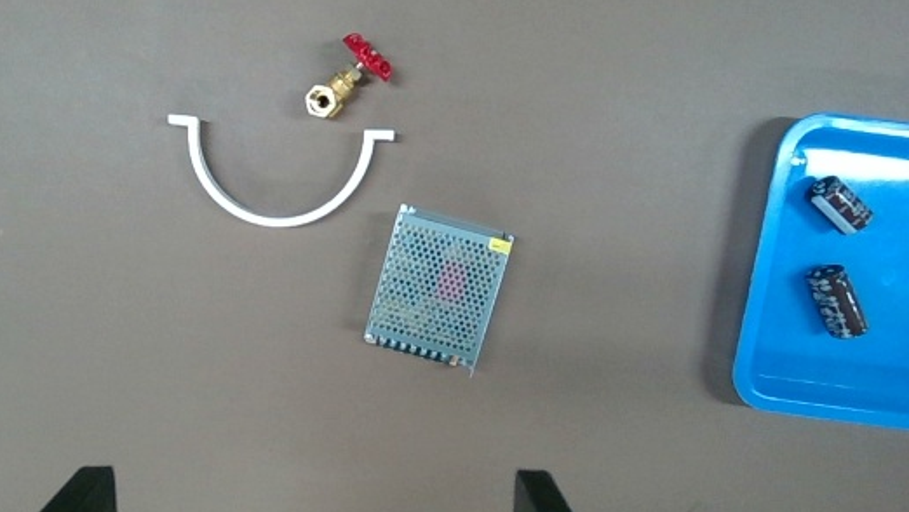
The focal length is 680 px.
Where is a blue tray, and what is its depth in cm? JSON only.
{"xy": [794, 370], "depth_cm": 62.0}
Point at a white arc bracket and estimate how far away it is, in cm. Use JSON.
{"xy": [377, 134], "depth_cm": 58.4}
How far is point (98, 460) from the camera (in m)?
0.653
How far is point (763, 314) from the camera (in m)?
0.615
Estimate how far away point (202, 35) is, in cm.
60.1
